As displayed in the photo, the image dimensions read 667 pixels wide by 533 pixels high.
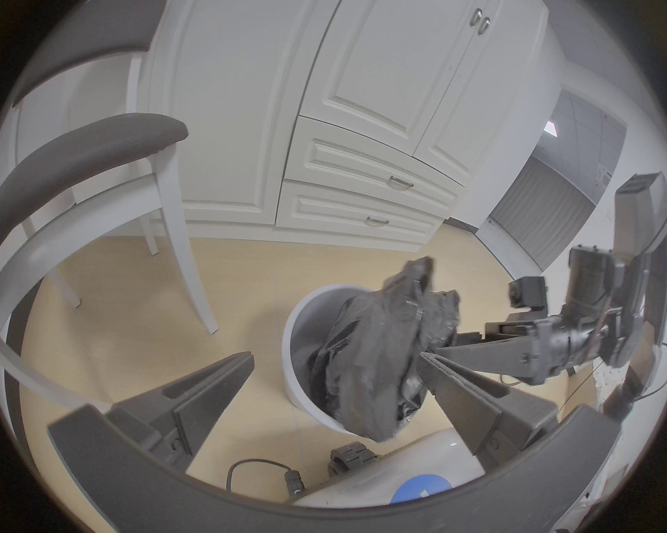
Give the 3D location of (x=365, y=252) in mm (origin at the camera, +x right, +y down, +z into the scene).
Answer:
(152, -71, 834)

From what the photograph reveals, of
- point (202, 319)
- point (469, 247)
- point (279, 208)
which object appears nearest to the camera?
point (202, 319)

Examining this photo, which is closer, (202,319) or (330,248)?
(202,319)

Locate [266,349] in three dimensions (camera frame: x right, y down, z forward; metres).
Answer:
(-0.165, 0.205, 0.411)

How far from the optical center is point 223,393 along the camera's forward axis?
60mm

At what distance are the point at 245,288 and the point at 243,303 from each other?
0.05 meters

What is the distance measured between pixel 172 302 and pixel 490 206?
111.14 inches

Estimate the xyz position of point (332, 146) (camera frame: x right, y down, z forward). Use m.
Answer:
(-0.002, -0.345, 0.455)

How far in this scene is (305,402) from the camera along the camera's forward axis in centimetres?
17.3

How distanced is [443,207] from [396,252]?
0.33 metres

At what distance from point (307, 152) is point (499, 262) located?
240.8 cm

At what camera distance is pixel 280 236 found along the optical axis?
67.2cm

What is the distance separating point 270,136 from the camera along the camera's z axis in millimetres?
397

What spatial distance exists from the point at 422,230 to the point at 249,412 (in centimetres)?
97.2

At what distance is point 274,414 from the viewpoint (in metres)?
0.31

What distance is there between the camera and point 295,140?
417 mm

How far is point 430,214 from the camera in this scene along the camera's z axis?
0.77 meters

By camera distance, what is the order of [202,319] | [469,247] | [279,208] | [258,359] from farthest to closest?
[469,247] → [279,208] → [258,359] → [202,319]

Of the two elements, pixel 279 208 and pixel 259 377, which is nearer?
pixel 259 377

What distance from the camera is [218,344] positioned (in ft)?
1.23

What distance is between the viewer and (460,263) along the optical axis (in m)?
1.16

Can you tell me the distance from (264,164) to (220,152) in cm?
12.8

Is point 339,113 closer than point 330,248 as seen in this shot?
Yes
